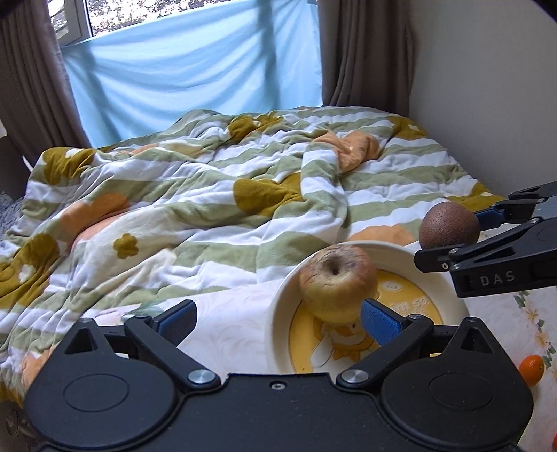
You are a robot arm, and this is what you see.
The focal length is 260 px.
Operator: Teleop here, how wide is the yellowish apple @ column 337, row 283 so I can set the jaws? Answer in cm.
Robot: Just about 7 centimeters.
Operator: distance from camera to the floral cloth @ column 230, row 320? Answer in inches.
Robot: Depth: 10 inches.
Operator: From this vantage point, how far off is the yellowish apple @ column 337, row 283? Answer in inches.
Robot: It's roughly 8 inches from the lens.
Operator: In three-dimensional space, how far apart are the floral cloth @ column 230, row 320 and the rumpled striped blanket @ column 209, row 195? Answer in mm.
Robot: Around 433 millimeters.
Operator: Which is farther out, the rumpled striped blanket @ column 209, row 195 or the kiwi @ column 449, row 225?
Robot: the rumpled striped blanket
